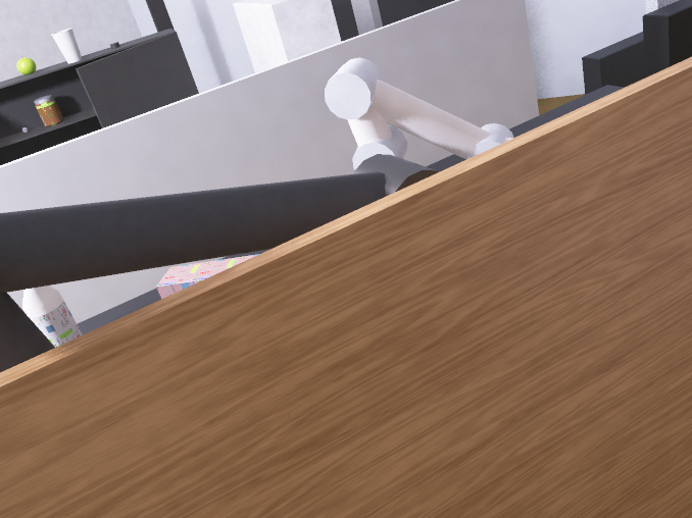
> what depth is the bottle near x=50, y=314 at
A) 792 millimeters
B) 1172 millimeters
B
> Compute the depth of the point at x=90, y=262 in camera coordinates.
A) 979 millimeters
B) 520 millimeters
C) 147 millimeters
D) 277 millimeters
B
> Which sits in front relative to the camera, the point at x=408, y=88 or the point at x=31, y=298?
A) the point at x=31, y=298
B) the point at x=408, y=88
A
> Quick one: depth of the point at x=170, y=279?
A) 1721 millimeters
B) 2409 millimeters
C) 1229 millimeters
C
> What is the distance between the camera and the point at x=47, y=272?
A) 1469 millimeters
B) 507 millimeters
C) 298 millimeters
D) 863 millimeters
B
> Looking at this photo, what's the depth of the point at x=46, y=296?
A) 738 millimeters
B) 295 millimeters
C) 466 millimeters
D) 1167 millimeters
D
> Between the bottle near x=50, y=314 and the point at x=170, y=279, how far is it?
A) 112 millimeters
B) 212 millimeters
B
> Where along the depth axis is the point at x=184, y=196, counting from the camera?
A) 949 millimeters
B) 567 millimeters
B
